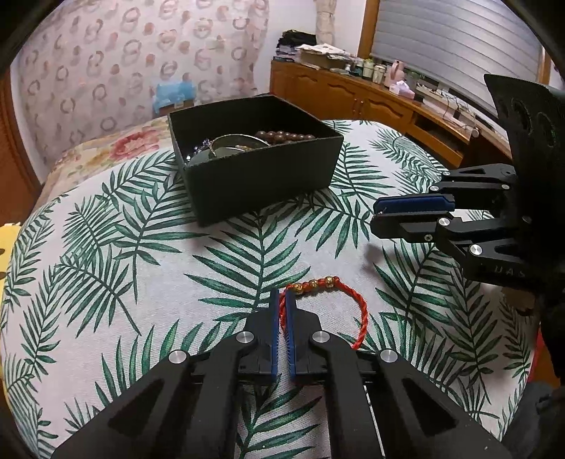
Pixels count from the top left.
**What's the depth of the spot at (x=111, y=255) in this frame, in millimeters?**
The camera sees the spot at (x=111, y=255) at a depth of 134 mm.

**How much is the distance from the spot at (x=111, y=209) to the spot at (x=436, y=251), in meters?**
The distance of the spot at (x=111, y=209) from the spot at (x=436, y=251) is about 0.314 m.

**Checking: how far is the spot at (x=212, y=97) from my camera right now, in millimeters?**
From the viewpoint of this photo, the spot at (x=212, y=97) is 1595 mm away.

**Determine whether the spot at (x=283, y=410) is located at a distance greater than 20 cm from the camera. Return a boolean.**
False

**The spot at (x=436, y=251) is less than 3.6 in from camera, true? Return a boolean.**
False

